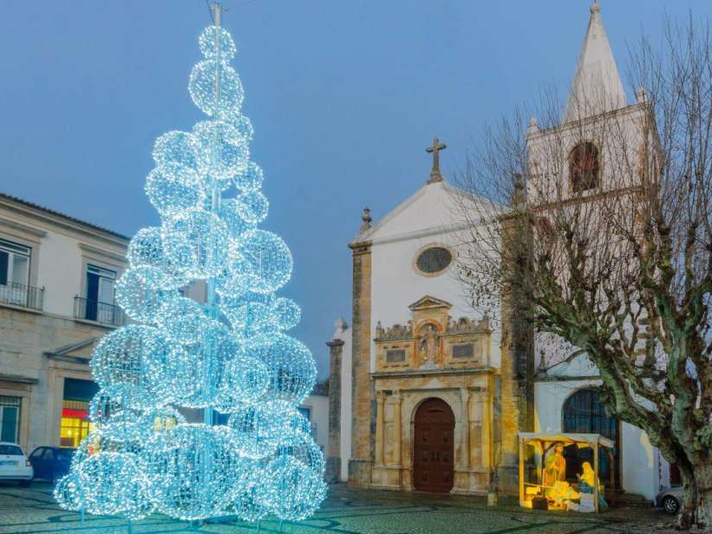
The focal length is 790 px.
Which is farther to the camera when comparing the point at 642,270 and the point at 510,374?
the point at 510,374

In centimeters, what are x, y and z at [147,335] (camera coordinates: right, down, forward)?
(-276, 92, 1073)

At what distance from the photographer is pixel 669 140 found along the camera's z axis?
39.4 feet

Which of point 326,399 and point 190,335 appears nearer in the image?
point 190,335

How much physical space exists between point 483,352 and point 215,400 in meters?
11.3

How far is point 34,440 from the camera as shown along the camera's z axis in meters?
22.8

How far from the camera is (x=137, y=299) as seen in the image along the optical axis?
440 inches

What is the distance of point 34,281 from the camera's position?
23.4 m

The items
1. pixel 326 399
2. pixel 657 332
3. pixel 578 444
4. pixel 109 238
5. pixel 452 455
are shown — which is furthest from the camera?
pixel 326 399

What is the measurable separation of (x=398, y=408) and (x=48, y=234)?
456 inches

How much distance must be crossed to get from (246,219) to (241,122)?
152 centimetres

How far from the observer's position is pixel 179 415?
37.4 feet

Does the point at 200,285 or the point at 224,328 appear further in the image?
the point at 200,285

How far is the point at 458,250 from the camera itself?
21.8 m

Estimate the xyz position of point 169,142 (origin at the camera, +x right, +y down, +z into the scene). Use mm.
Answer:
(-2663, -1786, 11549)

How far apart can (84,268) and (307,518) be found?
14.7 m

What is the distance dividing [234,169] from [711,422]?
8.62 meters

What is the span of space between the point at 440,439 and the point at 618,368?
937cm

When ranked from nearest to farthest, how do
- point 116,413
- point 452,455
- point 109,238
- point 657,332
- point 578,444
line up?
1. point 116,413
2. point 657,332
3. point 578,444
4. point 452,455
5. point 109,238

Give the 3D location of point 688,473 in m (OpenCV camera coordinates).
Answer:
(5.46, 3.41, 12.61)

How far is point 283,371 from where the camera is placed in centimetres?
1136

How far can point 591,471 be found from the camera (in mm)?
16939

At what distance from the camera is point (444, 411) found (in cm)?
2183
